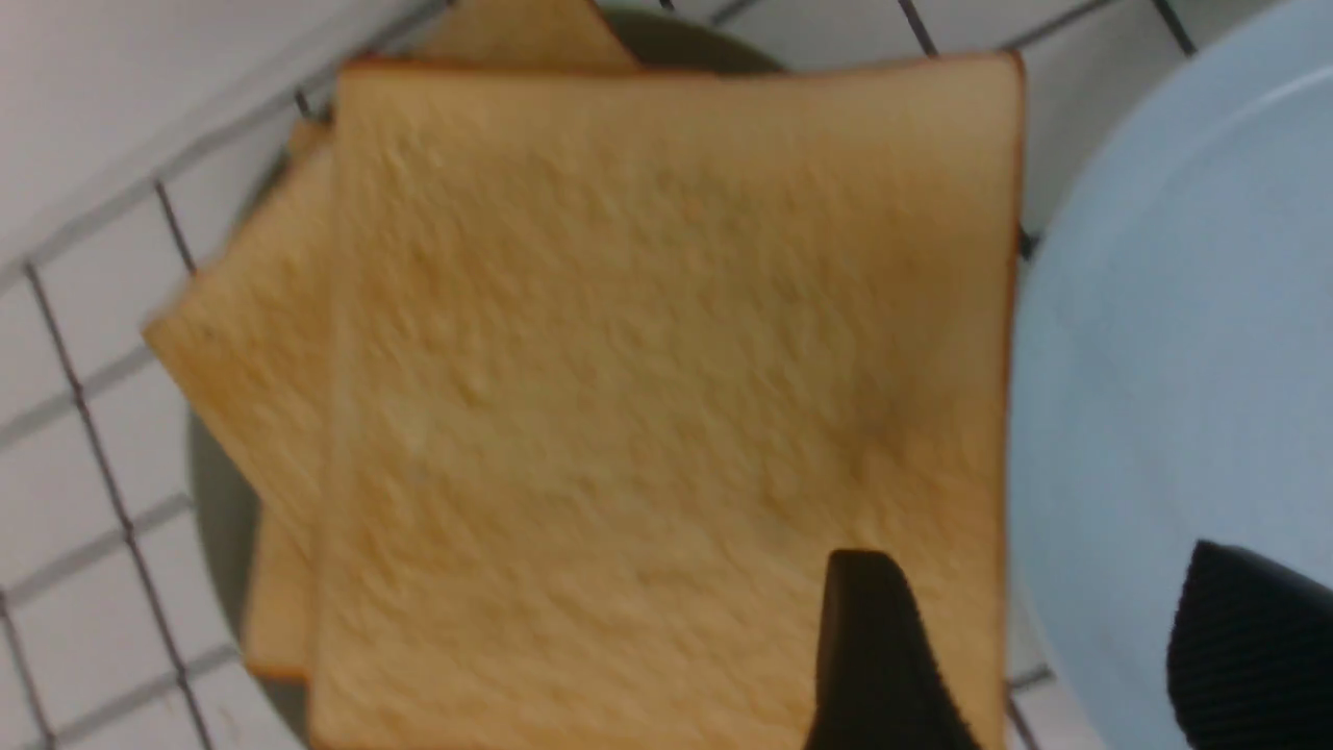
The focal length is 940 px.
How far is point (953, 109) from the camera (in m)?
0.164
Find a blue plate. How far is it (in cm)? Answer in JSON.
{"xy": [1176, 311], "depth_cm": 19.9}
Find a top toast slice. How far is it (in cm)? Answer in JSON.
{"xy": [667, 397], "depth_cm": 17.4}
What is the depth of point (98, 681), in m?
0.258
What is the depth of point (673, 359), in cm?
17.4
